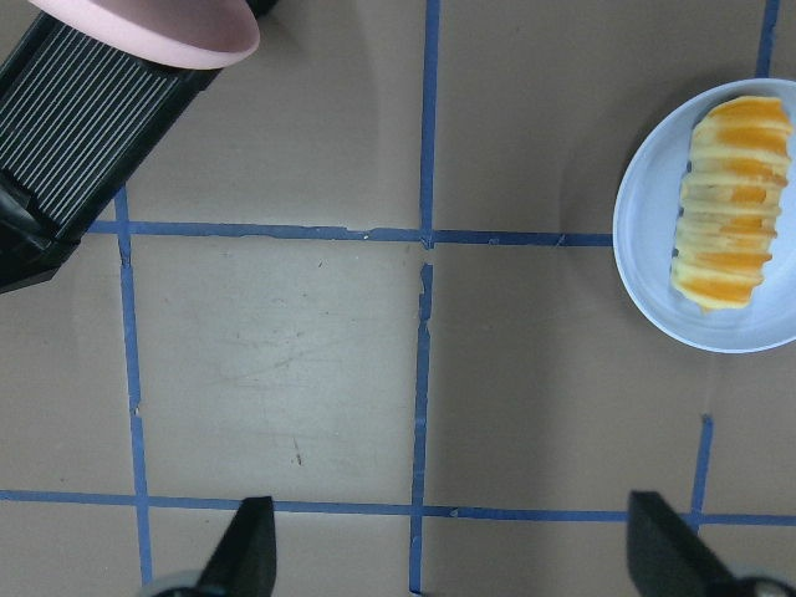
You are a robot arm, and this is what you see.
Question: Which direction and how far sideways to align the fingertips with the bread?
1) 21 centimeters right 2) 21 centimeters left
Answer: 1

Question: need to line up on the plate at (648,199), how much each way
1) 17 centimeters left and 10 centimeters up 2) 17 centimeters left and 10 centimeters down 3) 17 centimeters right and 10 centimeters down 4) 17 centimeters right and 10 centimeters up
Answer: 4

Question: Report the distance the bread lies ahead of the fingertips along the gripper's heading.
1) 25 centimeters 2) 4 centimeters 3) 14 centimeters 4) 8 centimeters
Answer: 1

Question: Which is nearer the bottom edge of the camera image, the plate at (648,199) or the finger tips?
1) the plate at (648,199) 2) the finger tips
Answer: 2

